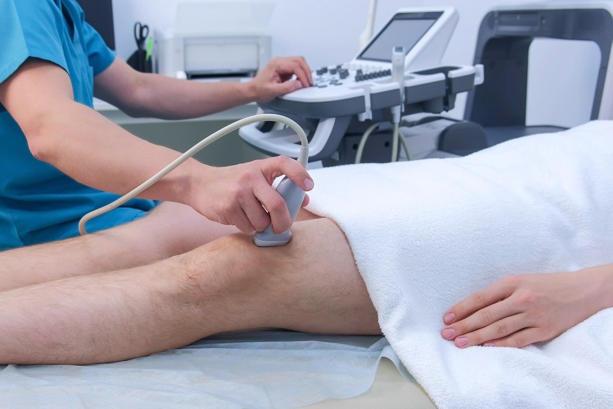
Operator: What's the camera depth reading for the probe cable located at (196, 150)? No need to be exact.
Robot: 1.2 m
